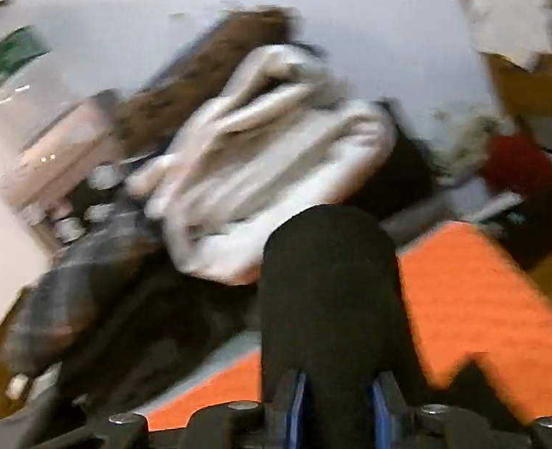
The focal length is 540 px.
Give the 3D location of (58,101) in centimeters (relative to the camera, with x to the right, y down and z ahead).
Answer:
(-46.1, -25.8, 106.1)

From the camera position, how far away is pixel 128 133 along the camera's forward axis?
1.842ft

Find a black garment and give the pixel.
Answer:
[328, 288]

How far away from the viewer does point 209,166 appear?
563 mm

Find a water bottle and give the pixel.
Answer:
[12,69]

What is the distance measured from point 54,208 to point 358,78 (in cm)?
71.9

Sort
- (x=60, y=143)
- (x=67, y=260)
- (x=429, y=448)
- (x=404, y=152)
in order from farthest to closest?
1. (x=60, y=143)
2. (x=67, y=260)
3. (x=404, y=152)
4. (x=429, y=448)

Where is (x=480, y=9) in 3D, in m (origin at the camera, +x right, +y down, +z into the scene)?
(0.430, -0.472, 1.052)

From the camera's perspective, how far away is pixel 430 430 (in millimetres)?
88

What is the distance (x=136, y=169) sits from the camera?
568mm

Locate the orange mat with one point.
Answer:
(470,294)

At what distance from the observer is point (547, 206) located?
2.849ft

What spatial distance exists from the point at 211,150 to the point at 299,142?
9.0 cm

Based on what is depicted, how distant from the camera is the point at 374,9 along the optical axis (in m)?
1.15

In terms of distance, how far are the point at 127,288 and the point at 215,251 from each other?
0.11 metres

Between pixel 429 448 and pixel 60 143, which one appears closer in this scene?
pixel 429 448

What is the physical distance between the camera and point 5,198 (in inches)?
39.80

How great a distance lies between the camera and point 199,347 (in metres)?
0.61

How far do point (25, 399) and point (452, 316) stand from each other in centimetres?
89.1
